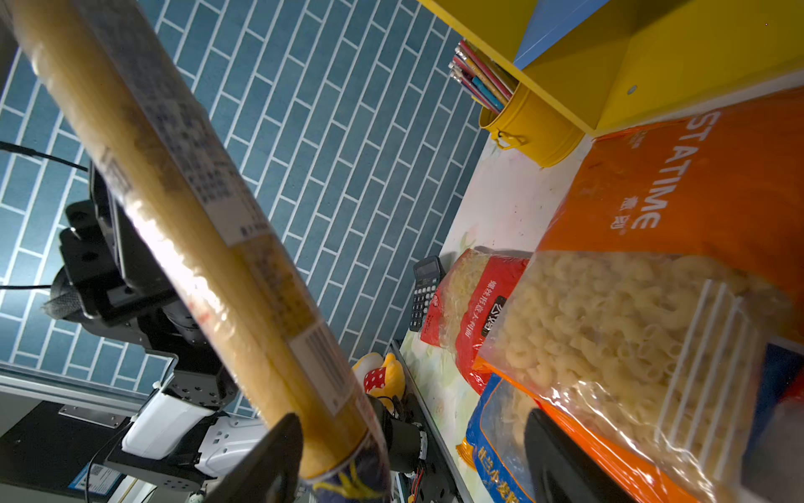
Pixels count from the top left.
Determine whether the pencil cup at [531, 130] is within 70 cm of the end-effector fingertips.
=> Yes.
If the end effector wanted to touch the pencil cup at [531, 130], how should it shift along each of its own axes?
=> 16.5 cm to the right, 6.3 cm up, 33.9 cm forward.
